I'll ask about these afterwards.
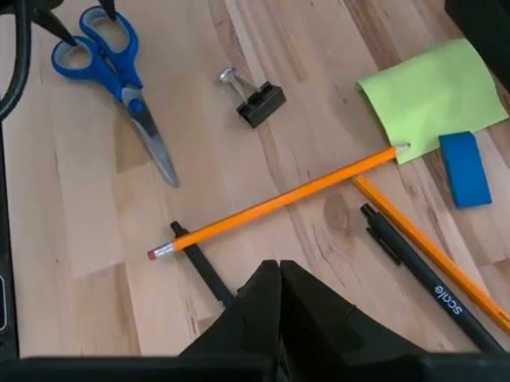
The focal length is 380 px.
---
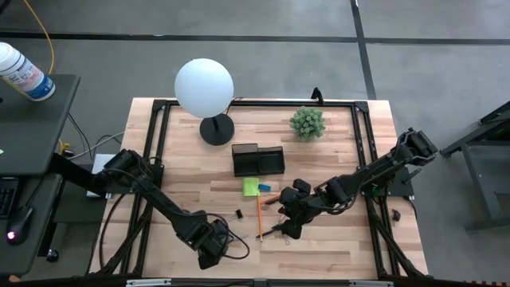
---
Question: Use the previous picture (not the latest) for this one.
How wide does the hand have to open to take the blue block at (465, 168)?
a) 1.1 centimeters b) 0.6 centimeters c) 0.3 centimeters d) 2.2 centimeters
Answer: d

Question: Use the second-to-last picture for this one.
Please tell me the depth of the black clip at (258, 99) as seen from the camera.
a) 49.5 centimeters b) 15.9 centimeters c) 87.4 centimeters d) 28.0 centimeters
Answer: d

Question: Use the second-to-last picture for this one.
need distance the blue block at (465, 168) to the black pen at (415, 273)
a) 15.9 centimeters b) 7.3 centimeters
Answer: b

